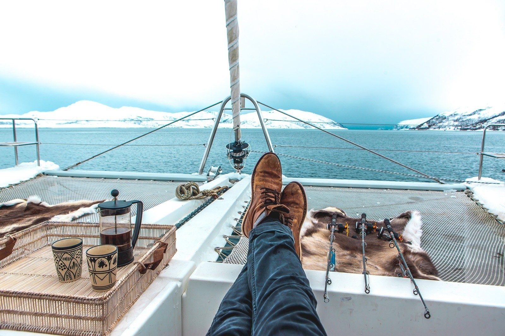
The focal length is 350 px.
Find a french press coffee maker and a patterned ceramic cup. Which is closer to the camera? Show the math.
French press coffee maker: pixel (120, 226), depth ≈ 90.5 cm
Patterned ceramic cup: pixel (102, 266), depth ≈ 75.9 cm
Compare the depths: 75.9 < 90.5
Answer: patterned ceramic cup
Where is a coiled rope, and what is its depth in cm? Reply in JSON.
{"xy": [196, 192], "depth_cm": 189.2}
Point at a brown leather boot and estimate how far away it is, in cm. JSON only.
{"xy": [264, 192], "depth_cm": 132.0}
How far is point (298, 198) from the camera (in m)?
1.333
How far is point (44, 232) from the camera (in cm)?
103.2
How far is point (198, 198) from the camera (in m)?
1.853
